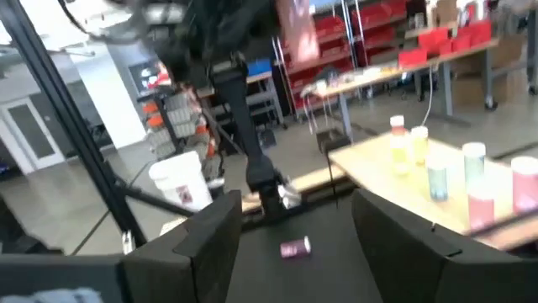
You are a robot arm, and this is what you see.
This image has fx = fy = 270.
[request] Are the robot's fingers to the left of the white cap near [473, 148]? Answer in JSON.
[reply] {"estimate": true}
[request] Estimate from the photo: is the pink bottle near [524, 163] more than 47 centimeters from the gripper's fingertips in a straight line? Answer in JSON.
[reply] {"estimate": false}
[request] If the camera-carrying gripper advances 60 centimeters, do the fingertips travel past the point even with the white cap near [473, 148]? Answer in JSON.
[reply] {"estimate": true}
